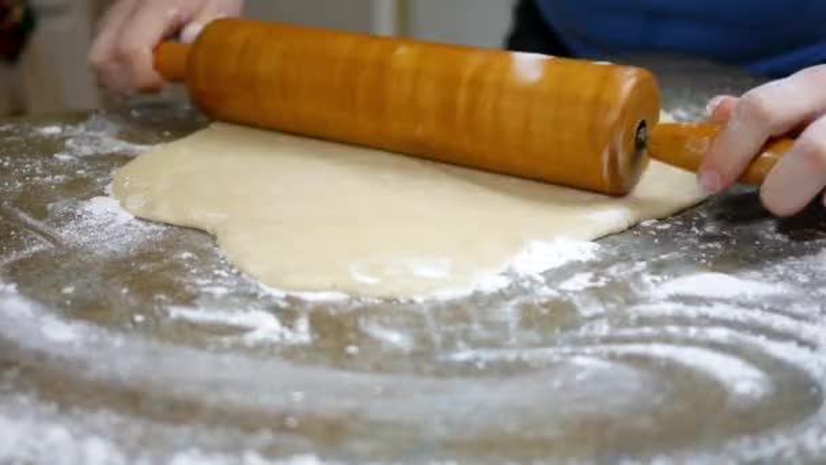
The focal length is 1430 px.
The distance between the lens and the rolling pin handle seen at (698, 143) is 78 centimeters.
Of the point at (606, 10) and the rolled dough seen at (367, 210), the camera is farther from the point at (606, 10).
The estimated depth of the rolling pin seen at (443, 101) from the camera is 82 centimeters.
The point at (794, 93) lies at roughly 75 centimeters from the camera.
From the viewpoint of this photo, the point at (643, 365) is 63 centimeters away.
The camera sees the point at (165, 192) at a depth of 81 centimeters.
